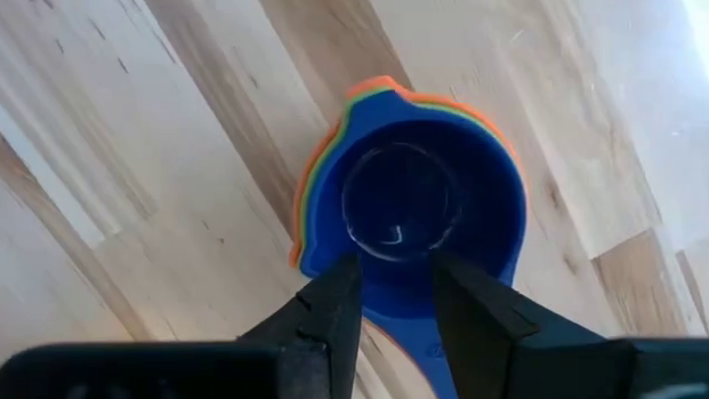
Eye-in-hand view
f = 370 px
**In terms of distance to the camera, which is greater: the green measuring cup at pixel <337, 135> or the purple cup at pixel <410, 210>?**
The purple cup.

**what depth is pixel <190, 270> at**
About 0.190 m.

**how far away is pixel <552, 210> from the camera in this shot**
About 0.191 m.

